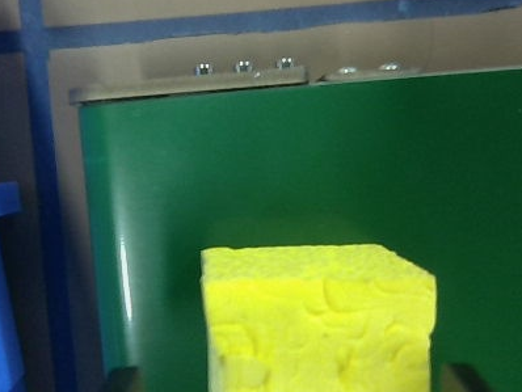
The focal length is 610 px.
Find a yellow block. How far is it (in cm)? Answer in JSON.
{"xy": [321, 363], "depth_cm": 14.9}
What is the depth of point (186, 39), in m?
0.271
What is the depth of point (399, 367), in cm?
15.0
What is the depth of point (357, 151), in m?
0.206
